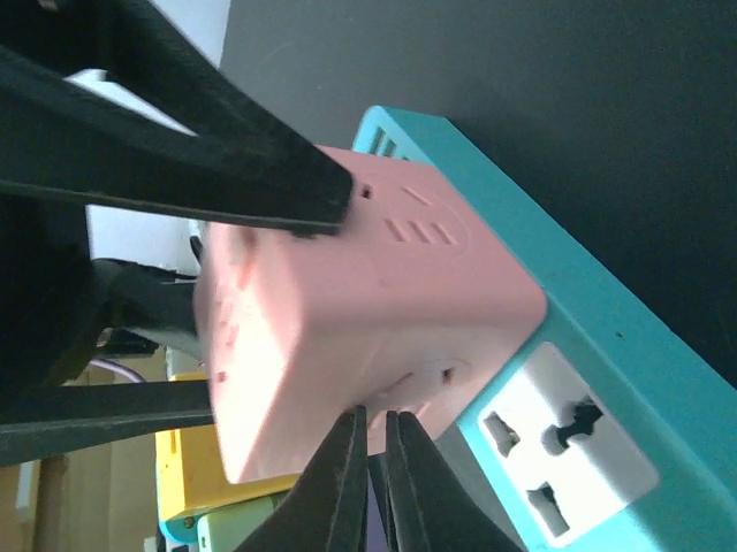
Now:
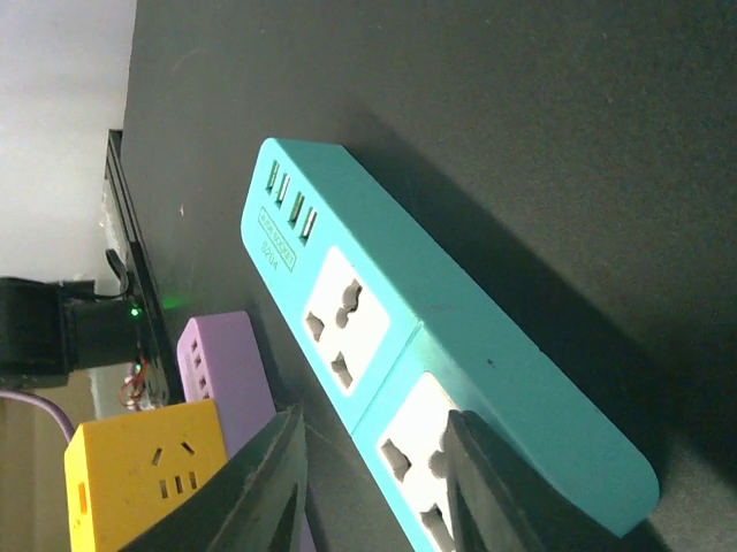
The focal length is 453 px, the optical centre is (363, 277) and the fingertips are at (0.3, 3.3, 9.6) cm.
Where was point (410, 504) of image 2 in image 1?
[515, 483]
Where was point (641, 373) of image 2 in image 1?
out of view
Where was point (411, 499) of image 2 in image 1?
[516, 478]
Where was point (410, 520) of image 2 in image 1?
[513, 497]
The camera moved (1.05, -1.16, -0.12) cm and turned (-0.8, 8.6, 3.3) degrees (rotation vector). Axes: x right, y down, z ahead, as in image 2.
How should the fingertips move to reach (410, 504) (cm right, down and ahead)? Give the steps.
In image 1: (515, 483)
Lens distortion: small
Corrected for the turn = (515, 483) rotated by (0.8, -8.6, -3.3) degrees = (453, 461)
Shift in x = 453 − 410 = 43 px
Pixels from centre = 453 − 363 = 90 px
Depth = (focal length × move right − pixels from centre × move ahead) / shift = (453 × 1.05 − 90 × (-0.12)) / 43 = (475.65 − (-10.8)) / 43 = 486.45 / 43 = 11.3 cm
Right of the camera = (x − centre x) × depth / focal length = (410 − 363) × 11.3 / 453 = 1.2 cm
Down from the camera = (y − centre y) × depth / focal length = (504 − 277) × 11.3 / 453 = 5.7 cm
Offset = (right, down, depth) − fingertips = (1.2, 5.7, 11.3) − (0.3, 3.3, 9.6) = (0.9, 2.4, 1.7) cm
Is that point where the fingertips would close? no
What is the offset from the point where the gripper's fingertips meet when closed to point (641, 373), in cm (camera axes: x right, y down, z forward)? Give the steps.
In image 1: out of view, so can't triangulate
Depth ≈ 9.6 cm
Right of the camera = (x − centre x) × depth / focal length = (641 − 363) × 9.6 / 453 = 5.9 cm
Down from the camera = (y − centre y) × depth / focal length = (373 − 277) × 9.6 / 453 = 2.0 cm
Offset = (right, down, depth) − fingertips = (5.9, 2.0, 9.6) − (0.3, 3.3, 9.6) = (5.6, -1.3, 0.0) cm
Is that point where the fingertips would close? no
